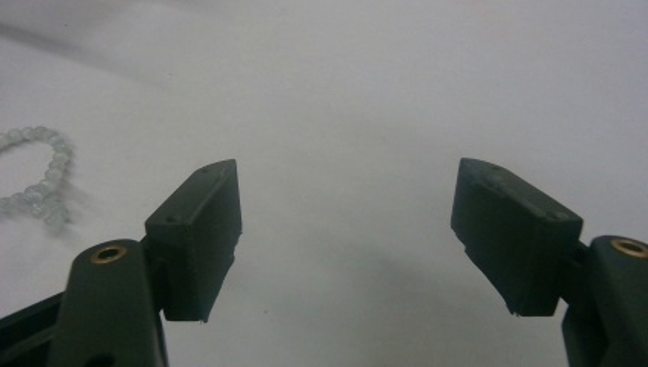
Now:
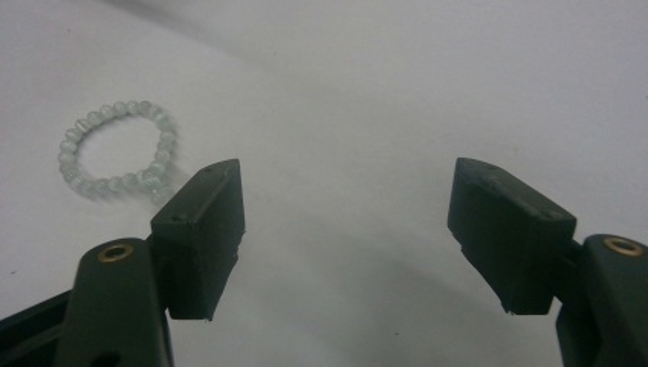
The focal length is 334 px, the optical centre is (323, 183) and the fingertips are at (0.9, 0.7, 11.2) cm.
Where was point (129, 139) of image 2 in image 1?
[24, 163]
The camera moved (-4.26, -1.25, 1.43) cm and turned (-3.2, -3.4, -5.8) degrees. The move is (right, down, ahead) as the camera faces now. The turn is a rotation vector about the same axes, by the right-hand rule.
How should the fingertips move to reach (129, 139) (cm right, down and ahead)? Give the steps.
Same point in image 1: (24, 163)
Lens distortion: small
With the camera's turn undone = (24, 163) rotated by (3.2, 3.4, 5.8) degrees = (60, 118)
Parallax in x = 60 − 129 = -69 px
Pixels from centre = 60 − 323 = -263 px
Depth = (focal length × move right − pixels from centre × move ahead) ÷ parallax = (334 × (-4.26) − (-263) × 1.43) ÷ (-69) = (-1422.84 − (-376.09)) ÷ (-69) = -1046.75 ÷ (-69) = 15.2 cm
Right of the camera = (x − centre x) × depth ÷ focal length = (129 − 323) × 15.2 ÷ 334 = -8.8 cm
Down from the camera = (y − centre y) × depth ÷ focal length = (139 − 183) × 15.2 ÷ 334 = -2.0 cm
Offset = (right, down, depth) − fingertips = (-8.8, -2.0, 15.2) − (0.9, 0.7, 11.2) = (-9.7, -2.7, 4.0) cm
Would closing now pinch that exact spot? no
